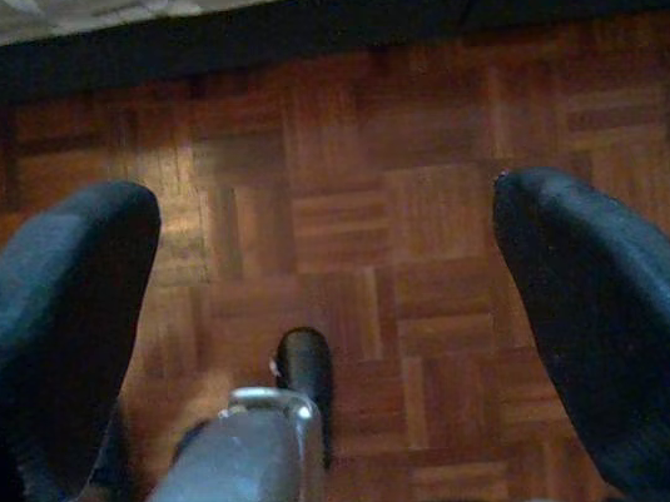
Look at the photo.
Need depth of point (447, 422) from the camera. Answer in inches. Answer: 26 inches
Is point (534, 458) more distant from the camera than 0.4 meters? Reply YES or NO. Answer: YES
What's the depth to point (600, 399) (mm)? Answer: 70 millimeters
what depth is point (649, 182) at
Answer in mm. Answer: 654 millimeters
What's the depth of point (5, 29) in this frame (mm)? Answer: 451 millimeters
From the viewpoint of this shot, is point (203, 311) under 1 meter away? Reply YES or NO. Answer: YES
